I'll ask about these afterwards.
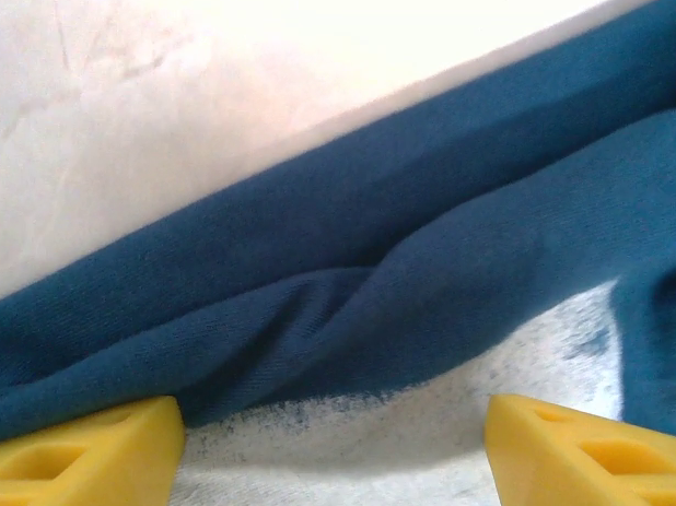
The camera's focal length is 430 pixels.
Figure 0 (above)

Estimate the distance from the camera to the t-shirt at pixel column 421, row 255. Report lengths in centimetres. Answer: 8.7
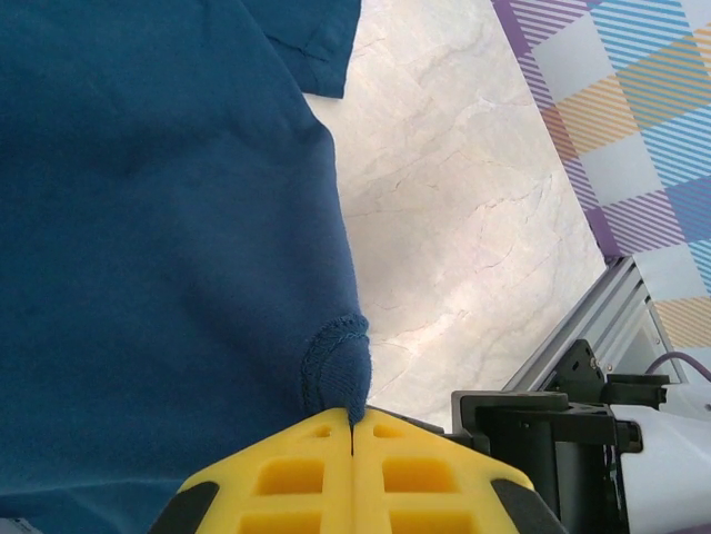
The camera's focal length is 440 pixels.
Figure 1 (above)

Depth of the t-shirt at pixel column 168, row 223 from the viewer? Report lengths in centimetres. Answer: 27.2
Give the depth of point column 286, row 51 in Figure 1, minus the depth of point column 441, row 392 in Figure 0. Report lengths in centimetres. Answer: 27.5
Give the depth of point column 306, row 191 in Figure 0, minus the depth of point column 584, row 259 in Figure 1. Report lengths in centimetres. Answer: -51.2
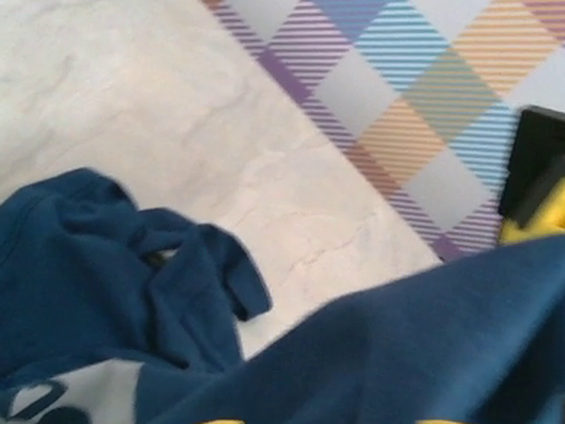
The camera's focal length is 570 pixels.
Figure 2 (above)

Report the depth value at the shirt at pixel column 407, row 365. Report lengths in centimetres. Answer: 10.1
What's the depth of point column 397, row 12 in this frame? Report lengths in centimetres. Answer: 68.1
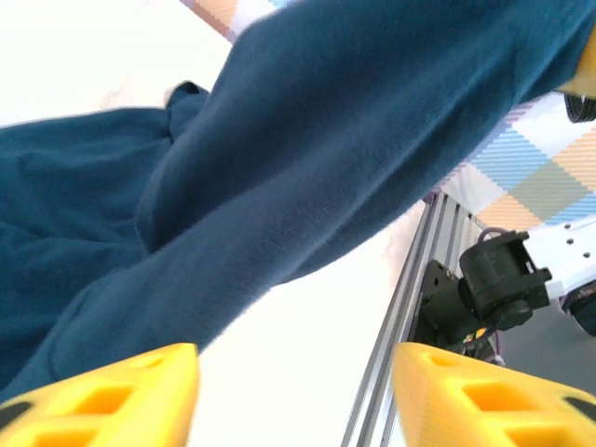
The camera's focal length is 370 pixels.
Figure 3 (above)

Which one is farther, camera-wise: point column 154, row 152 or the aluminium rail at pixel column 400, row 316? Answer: aluminium rail at pixel column 400, row 316
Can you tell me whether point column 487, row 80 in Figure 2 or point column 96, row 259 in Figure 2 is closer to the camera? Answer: point column 96, row 259 in Figure 2
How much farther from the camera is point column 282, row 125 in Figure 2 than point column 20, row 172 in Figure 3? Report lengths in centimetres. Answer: 36.4
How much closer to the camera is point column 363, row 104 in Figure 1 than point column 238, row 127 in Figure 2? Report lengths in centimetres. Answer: 18.7
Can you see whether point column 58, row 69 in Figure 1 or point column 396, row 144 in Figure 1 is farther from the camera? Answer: point column 396, row 144 in Figure 1
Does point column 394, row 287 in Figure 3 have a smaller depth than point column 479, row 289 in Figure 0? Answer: No
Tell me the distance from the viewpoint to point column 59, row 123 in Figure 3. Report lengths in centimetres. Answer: 35.9
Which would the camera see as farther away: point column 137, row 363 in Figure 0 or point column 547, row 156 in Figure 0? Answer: point column 547, row 156 in Figure 0
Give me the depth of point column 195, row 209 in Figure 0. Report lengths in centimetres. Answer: 8.4
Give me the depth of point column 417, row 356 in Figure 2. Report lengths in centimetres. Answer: 10.2
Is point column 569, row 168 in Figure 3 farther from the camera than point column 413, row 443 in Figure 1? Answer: Yes
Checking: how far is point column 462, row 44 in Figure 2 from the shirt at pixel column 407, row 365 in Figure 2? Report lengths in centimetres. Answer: 62.8
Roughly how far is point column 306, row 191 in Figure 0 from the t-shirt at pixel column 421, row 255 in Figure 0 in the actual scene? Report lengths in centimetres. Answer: 2.7
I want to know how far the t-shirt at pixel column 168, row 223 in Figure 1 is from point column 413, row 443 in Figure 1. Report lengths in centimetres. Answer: 24.0
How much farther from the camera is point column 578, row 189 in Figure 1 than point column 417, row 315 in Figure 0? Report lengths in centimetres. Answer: 59.9
